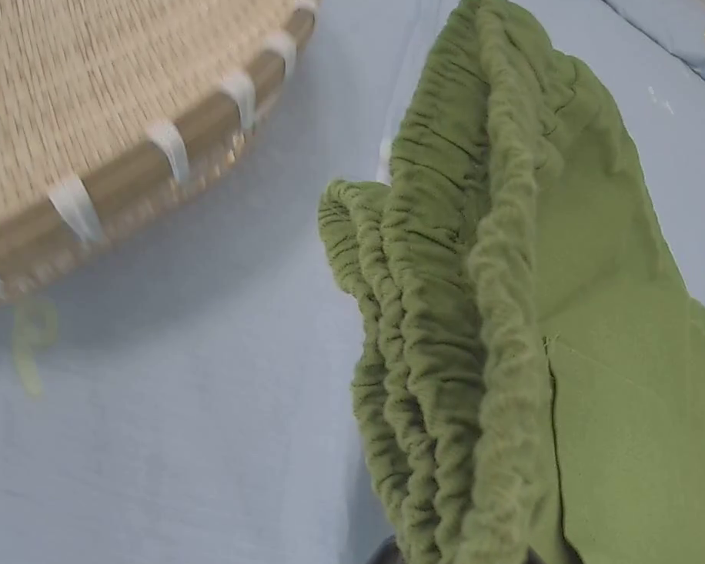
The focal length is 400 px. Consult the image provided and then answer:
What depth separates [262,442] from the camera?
149 millimetres

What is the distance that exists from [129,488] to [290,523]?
0.062 meters

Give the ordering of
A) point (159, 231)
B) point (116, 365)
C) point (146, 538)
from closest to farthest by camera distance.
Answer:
1. point (146, 538)
2. point (116, 365)
3. point (159, 231)

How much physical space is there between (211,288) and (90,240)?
0.068m

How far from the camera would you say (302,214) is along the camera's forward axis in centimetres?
19.2

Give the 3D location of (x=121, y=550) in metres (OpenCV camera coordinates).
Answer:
(-0.090, 0.093, 0.122)

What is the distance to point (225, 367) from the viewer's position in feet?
0.519

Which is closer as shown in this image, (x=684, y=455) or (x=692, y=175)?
(x=684, y=455)

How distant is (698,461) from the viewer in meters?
0.173

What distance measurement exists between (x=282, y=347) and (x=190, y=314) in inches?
1.58

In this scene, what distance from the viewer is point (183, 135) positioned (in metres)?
0.110

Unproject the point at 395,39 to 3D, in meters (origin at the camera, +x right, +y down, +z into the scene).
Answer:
(0.024, -0.174, 0.267)

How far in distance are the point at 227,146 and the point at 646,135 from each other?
41.5cm

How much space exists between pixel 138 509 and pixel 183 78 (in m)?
0.203

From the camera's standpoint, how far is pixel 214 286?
0.170 metres

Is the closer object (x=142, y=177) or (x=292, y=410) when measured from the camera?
(x=142, y=177)

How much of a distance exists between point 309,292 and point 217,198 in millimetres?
62

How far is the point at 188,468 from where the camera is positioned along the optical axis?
5.49 inches

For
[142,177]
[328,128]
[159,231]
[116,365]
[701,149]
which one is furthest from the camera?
[701,149]

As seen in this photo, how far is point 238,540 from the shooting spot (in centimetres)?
13.2

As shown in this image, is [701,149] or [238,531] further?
[701,149]

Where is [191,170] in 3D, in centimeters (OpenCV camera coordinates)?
(-4.7, -3.2, 11.4)

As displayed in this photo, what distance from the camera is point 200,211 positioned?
18.2 centimetres
